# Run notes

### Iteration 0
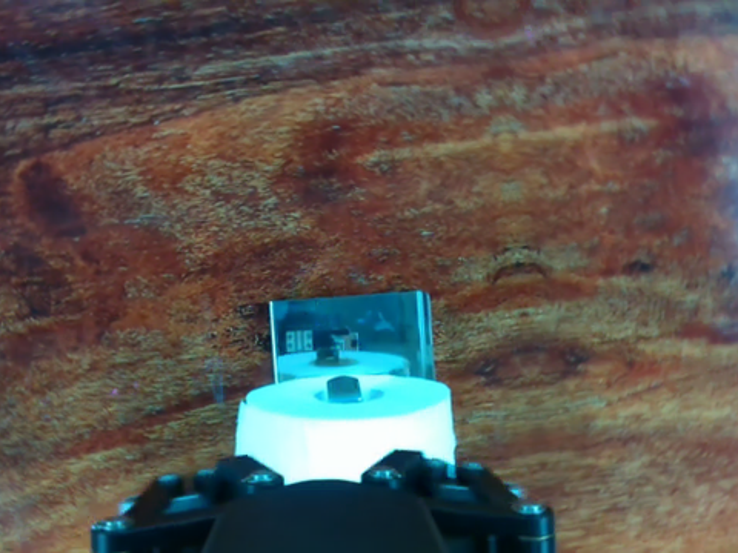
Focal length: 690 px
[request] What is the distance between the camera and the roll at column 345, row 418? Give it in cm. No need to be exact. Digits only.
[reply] 33
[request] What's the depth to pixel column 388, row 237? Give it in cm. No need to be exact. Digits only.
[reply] 45
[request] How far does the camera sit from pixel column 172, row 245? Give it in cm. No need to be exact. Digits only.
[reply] 44

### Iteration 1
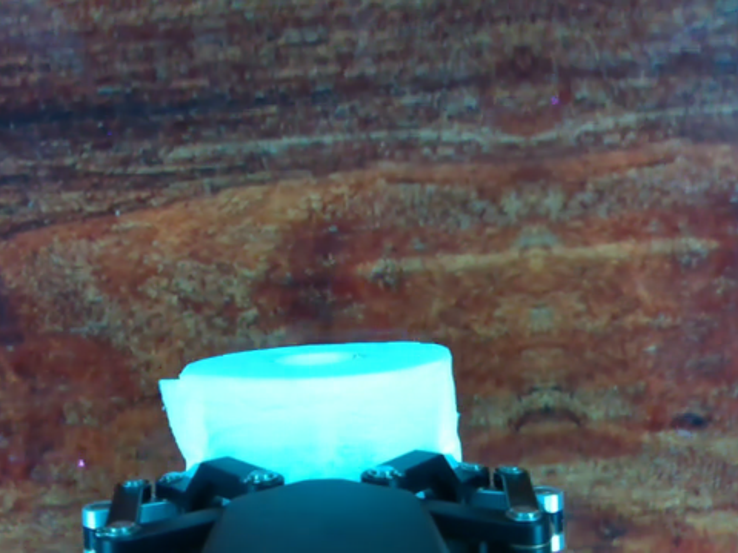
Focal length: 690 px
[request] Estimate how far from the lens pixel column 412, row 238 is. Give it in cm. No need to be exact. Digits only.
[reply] 37
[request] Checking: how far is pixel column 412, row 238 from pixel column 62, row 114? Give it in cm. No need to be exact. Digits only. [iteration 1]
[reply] 20

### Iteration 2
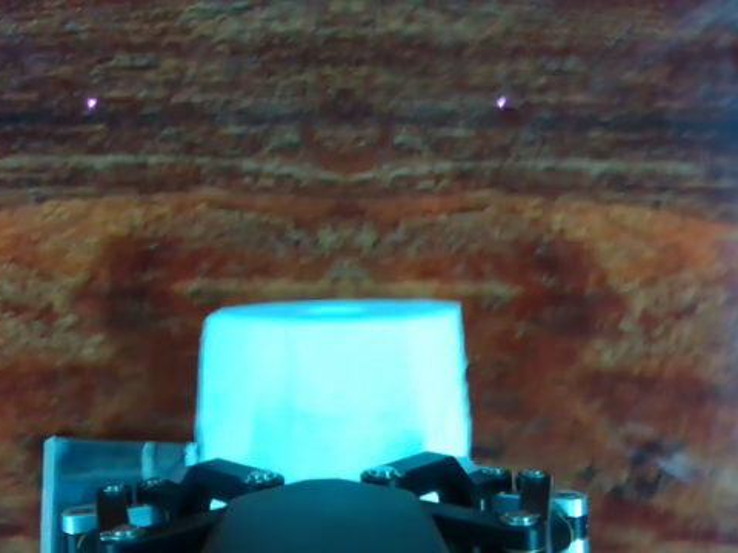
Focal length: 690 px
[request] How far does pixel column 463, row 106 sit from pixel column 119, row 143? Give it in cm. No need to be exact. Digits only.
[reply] 19
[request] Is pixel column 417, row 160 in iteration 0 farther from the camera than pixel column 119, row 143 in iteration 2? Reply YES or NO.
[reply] YES
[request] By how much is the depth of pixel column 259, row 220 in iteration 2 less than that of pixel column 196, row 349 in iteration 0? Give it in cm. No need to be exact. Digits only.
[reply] 6
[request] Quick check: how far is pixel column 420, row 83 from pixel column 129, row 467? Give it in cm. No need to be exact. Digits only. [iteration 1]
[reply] 25
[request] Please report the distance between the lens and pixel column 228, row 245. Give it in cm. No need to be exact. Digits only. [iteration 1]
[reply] 36
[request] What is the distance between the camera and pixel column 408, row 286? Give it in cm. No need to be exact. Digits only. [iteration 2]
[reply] 38
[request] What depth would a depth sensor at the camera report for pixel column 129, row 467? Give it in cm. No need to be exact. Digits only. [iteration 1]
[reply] 36
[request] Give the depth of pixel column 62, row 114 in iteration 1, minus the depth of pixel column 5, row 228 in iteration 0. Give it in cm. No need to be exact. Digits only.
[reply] -7
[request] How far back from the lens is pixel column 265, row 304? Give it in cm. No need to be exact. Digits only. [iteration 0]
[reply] 44
